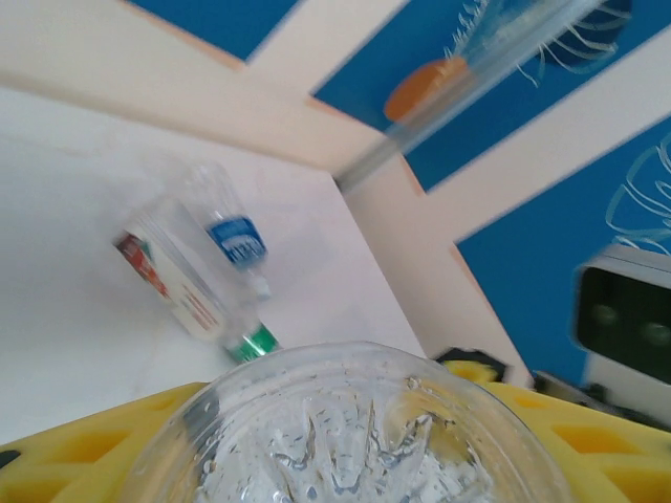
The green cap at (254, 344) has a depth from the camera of 15.1 inches.
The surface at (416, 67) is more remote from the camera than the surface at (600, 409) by 18.9 inches.
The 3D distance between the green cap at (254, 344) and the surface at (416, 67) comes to 20.1 inches.
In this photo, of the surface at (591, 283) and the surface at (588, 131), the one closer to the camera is the surface at (591, 283).
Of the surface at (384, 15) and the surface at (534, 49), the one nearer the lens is the surface at (384, 15).
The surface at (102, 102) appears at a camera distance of 17.6 inches.
